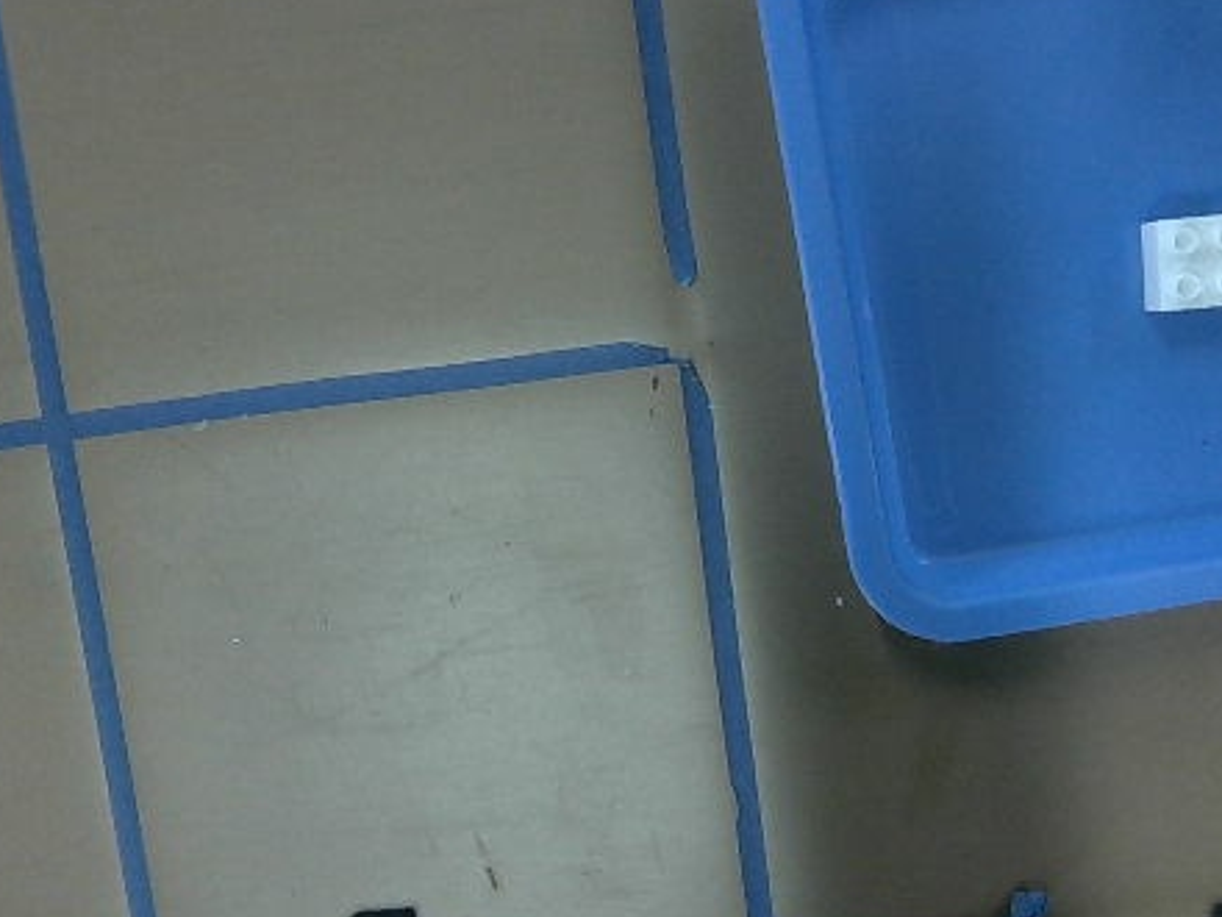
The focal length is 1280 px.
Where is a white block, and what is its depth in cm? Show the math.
Position in the image: (1198, 257)
Edges: (1197, 218), (1197, 307)
Size in the image = 307 - 218 = 89 px
Real size ≈ 3.1 cm
Depth = focal length · real size / size in the image = 1280 · 3.1 / 89 = 44.6 cm
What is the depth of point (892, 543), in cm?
46.2
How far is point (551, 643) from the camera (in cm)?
49.1
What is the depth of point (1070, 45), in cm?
46.3
